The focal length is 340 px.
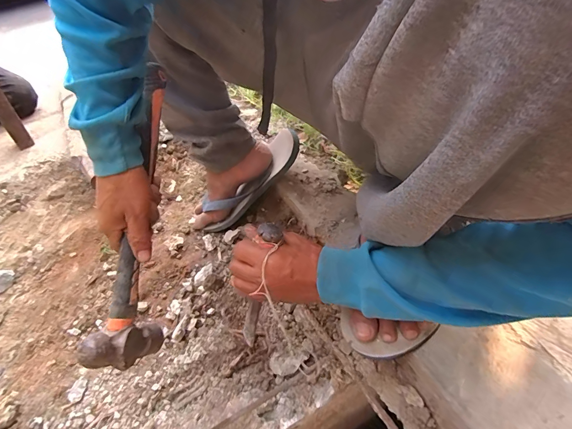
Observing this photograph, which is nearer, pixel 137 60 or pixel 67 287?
pixel 137 60

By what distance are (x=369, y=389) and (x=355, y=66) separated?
0.400 m

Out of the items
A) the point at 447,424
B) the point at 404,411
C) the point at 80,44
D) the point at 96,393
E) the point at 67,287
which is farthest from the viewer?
the point at 67,287

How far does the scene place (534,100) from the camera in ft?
0.364

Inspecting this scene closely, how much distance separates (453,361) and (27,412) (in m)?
0.571

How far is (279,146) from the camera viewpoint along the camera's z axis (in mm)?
607

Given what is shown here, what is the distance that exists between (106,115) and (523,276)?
1.292ft

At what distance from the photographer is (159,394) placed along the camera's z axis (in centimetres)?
47.1

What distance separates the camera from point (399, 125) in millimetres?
205

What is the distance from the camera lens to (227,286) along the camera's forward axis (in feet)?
1.897

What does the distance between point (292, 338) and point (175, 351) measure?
0.184 meters

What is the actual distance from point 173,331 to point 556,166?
52.4 cm

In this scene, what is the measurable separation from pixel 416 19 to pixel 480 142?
0.054m

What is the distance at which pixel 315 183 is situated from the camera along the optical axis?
23.86 inches

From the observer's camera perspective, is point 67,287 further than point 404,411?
Yes

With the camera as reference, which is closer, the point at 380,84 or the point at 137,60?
the point at 380,84

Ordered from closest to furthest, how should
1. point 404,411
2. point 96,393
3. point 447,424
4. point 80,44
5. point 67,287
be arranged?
point 80,44
point 447,424
point 404,411
point 96,393
point 67,287

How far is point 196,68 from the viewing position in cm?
49.9

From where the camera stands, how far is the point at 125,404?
46.4 cm

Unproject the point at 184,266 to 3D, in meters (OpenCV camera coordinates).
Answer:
(-0.190, 0.097, 0.615)

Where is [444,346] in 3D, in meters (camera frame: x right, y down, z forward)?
(0.171, 0.145, 0.385)

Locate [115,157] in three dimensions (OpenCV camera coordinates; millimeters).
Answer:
(-177, -59, 337)

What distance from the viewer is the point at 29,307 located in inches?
23.70
